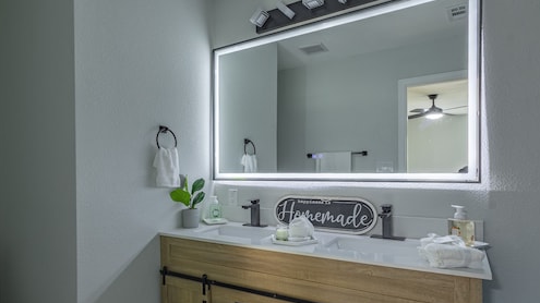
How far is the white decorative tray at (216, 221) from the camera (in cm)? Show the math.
Edge pixels: (202, 221), (227, 221)
Real size ≈ 16.5 cm
Size in pixels = 227 - 202 = 25 px
Focal length ≈ 320 px
Depth = focal length × real size / size in pixels = 320 × 16.5 / 25 = 211.2 cm
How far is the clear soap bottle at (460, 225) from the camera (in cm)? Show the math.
Edge pixels: (464, 206), (464, 242)
Real size ≈ 15.4 cm
Size in pixels = 242 - 206 = 36 px
Depth = focal length × real size / size in pixels = 320 × 15.4 / 36 = 136.9 cm
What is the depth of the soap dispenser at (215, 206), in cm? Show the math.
Edge pixels: (214, 195), (214, 221)
Real size ≈ 17.2 cm
Size in pixels = 221 - 195 = 26 px
Depth = focal length × real size / size in pixels = 320 × 17.2 / 26 = 211.7 cm
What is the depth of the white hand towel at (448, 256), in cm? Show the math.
Edge pixels: (422, 253), (484, 258)
Real size ≈ 21.5 cm
Size in pixels = √((484 - 422)² + (258 - 253)²) = 62 px
Depth = focal length × real size / size in pixels = 320 × 21.5 / 62 = 111.0 cm
